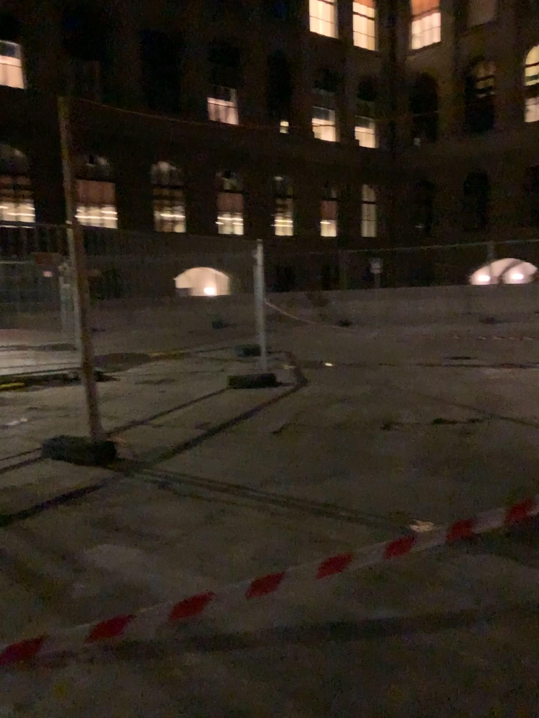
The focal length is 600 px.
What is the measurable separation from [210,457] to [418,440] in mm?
1718

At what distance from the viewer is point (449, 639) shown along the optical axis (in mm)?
2324

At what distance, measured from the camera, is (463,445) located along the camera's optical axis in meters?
4.74

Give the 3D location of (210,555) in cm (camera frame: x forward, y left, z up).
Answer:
(315, 30, -108)

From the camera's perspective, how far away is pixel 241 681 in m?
2.13

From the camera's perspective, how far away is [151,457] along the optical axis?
193 inches

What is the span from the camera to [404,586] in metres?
2.75

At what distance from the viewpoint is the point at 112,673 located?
2.23m

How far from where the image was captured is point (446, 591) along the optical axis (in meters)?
2.69

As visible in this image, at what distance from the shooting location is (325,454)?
15.7 feet

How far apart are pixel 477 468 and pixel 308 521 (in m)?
1.45

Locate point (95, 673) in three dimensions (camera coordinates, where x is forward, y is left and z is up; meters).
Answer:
(2.23, 0.65, -1.20)

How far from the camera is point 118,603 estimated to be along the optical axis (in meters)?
2.72

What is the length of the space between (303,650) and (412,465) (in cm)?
229

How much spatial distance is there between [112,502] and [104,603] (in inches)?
50.4

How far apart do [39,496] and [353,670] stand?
2.69m

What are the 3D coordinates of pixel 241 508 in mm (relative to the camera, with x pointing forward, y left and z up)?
(3814, 172, -999)
